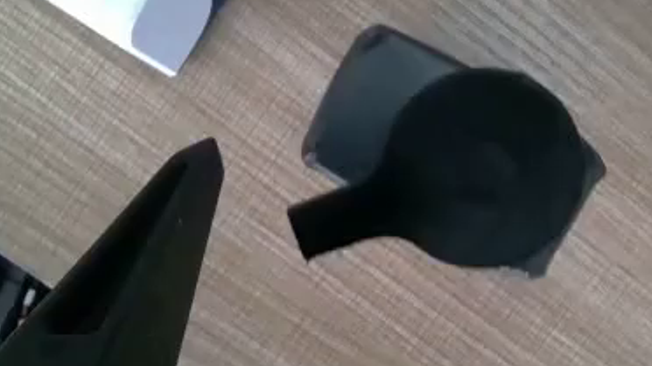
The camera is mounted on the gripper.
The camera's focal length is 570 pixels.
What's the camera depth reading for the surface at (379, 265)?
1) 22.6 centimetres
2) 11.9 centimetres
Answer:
1
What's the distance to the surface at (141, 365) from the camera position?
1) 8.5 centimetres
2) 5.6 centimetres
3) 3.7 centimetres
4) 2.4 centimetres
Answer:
1
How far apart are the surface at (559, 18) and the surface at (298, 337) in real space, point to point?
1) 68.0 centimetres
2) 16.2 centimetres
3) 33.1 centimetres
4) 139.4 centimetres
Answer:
2
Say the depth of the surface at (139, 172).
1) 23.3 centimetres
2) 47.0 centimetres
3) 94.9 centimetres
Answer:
1
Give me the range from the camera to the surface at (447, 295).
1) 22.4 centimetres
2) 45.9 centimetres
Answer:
1
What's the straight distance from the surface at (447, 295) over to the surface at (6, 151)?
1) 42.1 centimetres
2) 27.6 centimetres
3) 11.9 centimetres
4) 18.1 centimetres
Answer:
4
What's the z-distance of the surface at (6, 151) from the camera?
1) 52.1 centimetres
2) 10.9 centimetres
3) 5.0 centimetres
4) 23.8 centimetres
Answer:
4
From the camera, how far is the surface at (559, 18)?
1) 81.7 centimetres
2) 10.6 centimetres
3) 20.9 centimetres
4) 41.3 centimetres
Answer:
3
